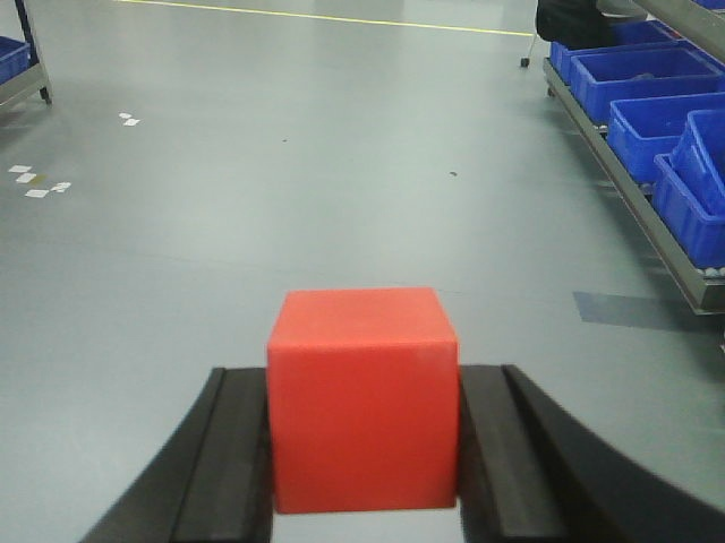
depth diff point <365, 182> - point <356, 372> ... 2.05 meters
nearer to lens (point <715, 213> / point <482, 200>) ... Point <715, 213>
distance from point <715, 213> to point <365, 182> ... 1.15 meters
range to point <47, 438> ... 1.19 meters
